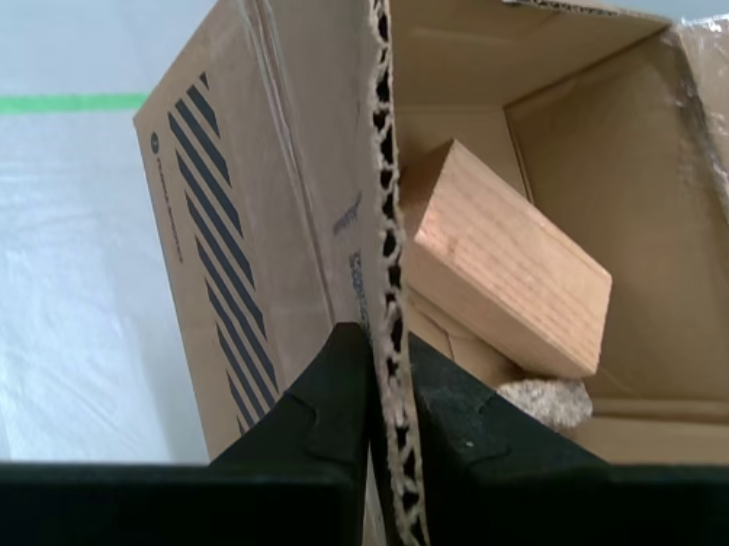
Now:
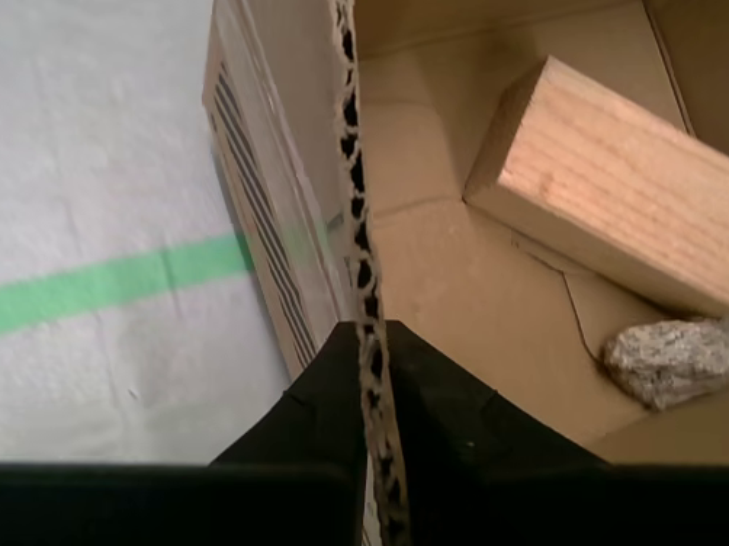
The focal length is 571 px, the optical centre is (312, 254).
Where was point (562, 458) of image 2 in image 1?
on the gripper
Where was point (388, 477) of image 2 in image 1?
on the gripper
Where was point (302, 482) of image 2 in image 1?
on the gripper
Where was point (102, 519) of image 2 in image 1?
on the gripper
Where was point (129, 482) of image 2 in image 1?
on the gripper
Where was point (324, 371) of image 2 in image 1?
on the gripper
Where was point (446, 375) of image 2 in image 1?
on the gripper
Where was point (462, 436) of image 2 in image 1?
on the gripper
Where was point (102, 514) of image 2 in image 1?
on the gripper
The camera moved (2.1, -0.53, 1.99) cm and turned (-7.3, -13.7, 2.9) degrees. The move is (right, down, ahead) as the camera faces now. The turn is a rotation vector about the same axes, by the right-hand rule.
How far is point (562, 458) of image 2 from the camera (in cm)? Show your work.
In image 1: it moves with the camera, so can't triangulate
Estimated depth ≈ 5.8 cm
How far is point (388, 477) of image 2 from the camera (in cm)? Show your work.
In image 1: it moves with the camera, so can't triangulate
Estimated depth ≈ 7.5 cm
